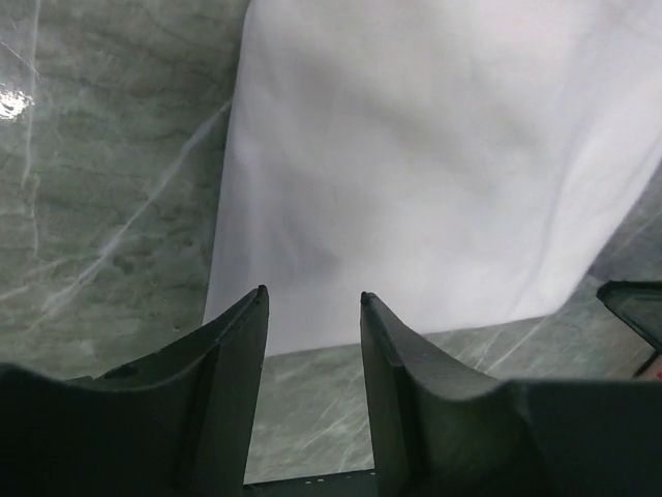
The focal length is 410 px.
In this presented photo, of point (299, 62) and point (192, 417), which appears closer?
point (192, 417)

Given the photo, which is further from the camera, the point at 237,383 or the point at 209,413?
the point at 237,383

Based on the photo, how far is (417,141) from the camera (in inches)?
6.45

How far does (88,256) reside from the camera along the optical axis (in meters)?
0.143

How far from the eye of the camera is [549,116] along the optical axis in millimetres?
182

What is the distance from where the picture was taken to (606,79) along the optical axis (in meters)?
0.190

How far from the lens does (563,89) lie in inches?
6.96

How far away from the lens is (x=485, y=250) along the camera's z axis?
0.732 ft

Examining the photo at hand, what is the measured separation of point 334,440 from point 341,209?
0.182 metres

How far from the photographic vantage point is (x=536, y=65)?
0.537 feet

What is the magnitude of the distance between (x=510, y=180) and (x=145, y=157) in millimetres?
162

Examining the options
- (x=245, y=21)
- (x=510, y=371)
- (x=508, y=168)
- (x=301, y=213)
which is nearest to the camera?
(x=245, y=21)

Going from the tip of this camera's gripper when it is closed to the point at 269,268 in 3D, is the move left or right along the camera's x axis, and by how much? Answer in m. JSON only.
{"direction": "left", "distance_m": 0.021}

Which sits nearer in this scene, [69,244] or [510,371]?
[69,244]

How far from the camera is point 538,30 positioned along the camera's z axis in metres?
0.156

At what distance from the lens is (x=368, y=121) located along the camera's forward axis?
15.2 centimetres

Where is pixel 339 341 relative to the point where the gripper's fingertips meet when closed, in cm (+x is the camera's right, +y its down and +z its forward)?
(1.2, 3.2, 7.3)

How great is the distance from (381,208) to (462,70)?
62 millimetres

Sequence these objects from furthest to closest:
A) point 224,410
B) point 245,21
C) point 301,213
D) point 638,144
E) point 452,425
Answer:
point 638,144 > point 301,213 > point 245,21 > point 224,410 > point 452,425

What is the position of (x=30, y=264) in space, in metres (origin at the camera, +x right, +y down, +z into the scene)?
(-0.101, 0.005, 0.136)

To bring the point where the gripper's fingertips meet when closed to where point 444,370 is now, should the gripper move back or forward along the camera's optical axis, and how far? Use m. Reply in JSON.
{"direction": "back", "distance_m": 0.071}

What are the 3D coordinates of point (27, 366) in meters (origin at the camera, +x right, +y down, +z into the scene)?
(-0.116, 0.044, 0.154)

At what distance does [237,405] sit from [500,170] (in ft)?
0.511

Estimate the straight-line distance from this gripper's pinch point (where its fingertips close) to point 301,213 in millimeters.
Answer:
36

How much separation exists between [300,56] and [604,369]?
1.573 ft

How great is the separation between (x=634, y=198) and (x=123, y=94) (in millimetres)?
285

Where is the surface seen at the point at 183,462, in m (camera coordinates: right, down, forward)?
(-0.024, 0.035, 0.067)
